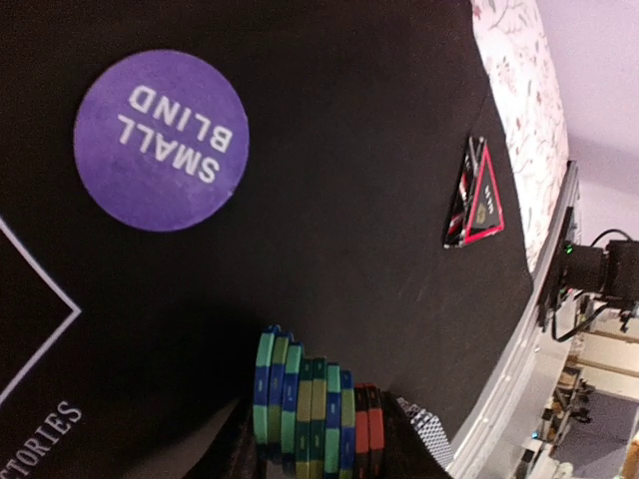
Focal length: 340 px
[INFO] depth to the spot at (x=579, y=20) (cm): 32
[INFO] depth to the spot at (x=413, y=203) (cm): 15
[INFO] depth to the spot at (x=150, y=389) (cm): 8
[INFO] depth to the spot at (x=337, y=108) (cm): 11
[INFO] depth to the spot at (x=407, y=268) (cm): 15
[INFO] depth to the spot at (x=194, y=284) (cm): 9
[INFO] camera-to-spot at (x=192, y=127) distance (cm): 8
[INFO] distance the spot at (x=194, y=284) to the spot at (x=413, y=203) (cm): 10
